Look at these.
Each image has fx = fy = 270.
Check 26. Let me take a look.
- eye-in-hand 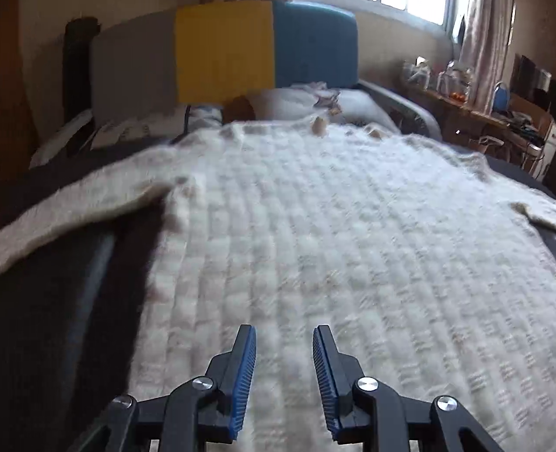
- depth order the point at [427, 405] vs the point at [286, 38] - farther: The point at [286, 38].
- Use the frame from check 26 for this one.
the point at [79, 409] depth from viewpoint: 10 cm.
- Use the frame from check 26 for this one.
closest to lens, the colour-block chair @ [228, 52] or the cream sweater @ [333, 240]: The cream sweater.
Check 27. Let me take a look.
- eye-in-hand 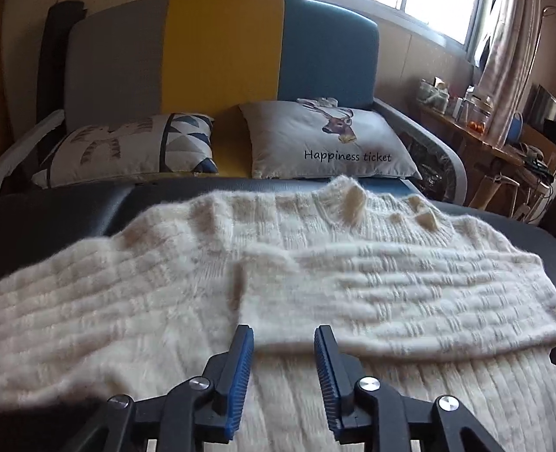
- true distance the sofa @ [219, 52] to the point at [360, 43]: 50 cm.
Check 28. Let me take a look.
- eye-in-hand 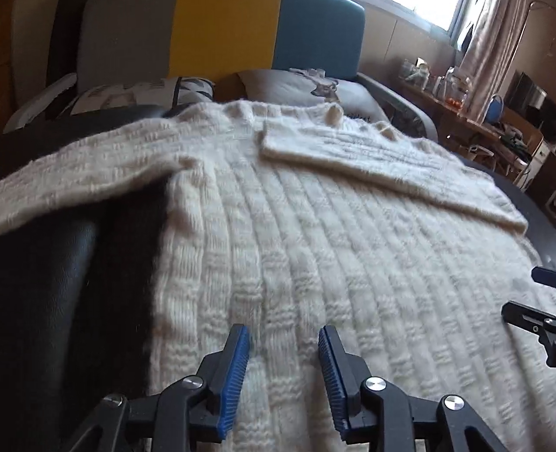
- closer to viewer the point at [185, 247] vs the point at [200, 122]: The point at [185, 247].
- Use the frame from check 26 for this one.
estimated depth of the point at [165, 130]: 73 cm.
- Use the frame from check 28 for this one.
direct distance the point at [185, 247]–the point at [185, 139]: 15 cm.
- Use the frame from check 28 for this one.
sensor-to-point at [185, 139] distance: 24 cm.
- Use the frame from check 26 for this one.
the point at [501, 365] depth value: 11 cm.
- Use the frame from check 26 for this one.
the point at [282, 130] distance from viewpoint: 39 cm.
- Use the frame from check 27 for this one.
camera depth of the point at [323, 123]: 73 cm.
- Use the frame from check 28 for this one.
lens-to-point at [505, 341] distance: 14 cm.
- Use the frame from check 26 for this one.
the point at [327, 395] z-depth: 7 cm.
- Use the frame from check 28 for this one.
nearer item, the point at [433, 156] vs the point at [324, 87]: The point at [433, 156].
